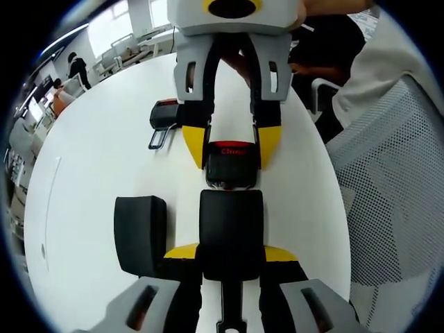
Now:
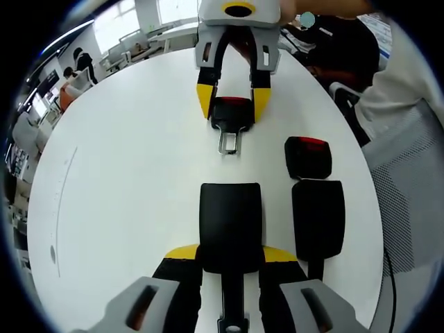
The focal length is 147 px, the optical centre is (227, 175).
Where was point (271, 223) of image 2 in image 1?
[180, 227]
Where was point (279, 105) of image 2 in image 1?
[220, 104]
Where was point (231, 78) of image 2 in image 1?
hidden
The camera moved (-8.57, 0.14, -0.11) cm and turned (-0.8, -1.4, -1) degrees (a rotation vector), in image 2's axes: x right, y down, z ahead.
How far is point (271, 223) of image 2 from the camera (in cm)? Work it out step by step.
In image 1: (180, 227)
Lens distortion: small
Without the rotation = (180, 227) rotated by (0.8, 1.4, 1) degrees = (183, 224)
Shift in x = 183 - 271 = -88 px
Pixels from centre = 183 - 227 = -44 px
Depth = (focal length * move right - pixels from centre * move ahead) / shift = (147 * (-8.57) - (-44) * (-0.11)) / (-88) = (-1259.79 - 4.84) / (-88) = -1264.63 / (-88) = 14.4 cm
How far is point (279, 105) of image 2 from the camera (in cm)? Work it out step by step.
In image 1: (220, 104)
Lens distortion: too large to triangulate
Estimated depth ≈ 20.6 cm
